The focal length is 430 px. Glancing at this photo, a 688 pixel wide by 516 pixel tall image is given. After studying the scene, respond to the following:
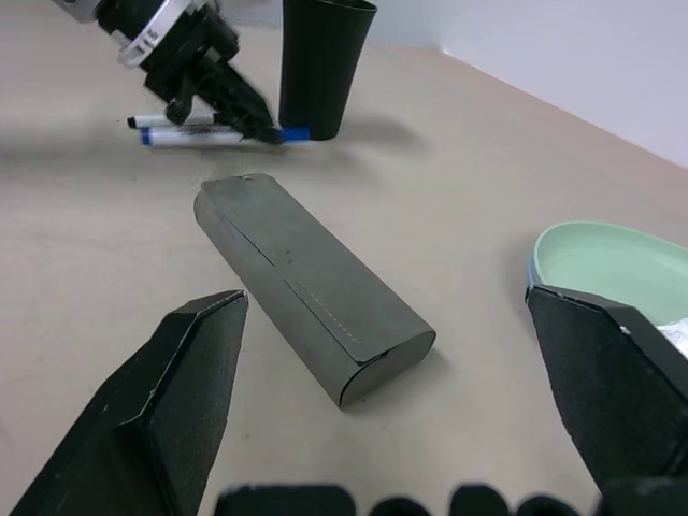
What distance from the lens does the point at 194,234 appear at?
0.255m

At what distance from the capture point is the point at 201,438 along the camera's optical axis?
76 mm

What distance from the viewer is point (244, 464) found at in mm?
154

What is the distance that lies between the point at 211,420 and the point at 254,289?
141mm

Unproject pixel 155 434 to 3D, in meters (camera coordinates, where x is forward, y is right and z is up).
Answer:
(0.060, -0.026, -0.025)

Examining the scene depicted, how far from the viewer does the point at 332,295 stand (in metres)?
0.194

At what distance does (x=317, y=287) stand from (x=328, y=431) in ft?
0.204

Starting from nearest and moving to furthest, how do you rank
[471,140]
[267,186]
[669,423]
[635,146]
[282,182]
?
[669,423], [267,186], [282,182], [471,140], [635,146]

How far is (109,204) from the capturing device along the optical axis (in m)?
0.261

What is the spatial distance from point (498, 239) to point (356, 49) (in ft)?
0.660

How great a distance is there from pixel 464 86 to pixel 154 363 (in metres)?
0.721

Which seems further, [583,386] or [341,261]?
[341,261]

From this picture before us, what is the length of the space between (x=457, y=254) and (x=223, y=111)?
0.207 meters

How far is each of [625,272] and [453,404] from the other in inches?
7.67

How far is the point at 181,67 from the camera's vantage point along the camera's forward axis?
11.28 inches

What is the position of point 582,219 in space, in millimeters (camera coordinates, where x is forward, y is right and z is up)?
(376, 217, 34)

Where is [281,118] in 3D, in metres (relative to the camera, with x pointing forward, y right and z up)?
(0.403, -0.055, 0.132)

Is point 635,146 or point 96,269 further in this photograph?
point 635,146

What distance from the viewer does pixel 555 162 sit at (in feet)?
1.570

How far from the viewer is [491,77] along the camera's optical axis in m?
0.782

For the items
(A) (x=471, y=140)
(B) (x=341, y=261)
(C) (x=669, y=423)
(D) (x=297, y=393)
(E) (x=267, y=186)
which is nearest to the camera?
(C) (x=669, y=423)

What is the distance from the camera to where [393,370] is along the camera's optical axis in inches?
7.55
